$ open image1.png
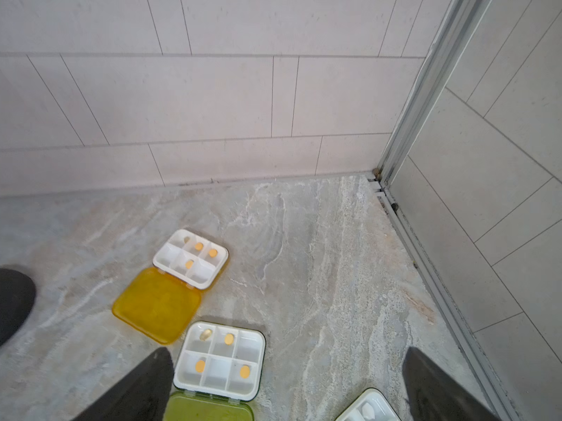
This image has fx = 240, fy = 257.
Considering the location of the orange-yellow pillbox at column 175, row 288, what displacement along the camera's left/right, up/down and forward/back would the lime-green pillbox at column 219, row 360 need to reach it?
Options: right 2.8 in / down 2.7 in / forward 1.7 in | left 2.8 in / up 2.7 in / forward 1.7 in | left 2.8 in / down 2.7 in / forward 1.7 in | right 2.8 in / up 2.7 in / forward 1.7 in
left 2.8 in / up 2.7 in / forward 1.7 in
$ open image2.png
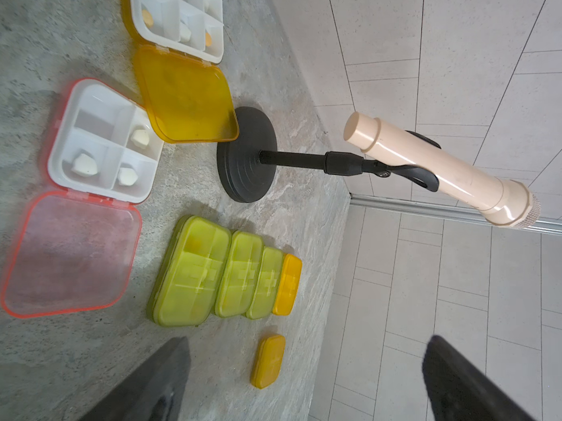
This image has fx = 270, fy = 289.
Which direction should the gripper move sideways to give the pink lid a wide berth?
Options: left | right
right
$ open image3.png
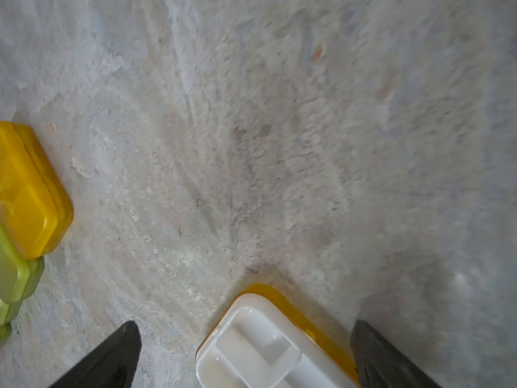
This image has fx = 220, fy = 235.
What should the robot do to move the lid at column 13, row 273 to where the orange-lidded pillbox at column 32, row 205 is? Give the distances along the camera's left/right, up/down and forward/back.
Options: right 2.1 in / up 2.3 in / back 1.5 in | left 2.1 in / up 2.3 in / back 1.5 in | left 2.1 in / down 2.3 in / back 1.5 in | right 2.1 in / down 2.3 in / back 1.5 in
right 2.1 in / up 2.3 in / back 1.5 in
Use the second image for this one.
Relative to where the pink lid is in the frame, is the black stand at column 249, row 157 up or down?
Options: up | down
up
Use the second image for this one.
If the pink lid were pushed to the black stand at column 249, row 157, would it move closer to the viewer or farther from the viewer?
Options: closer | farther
farther
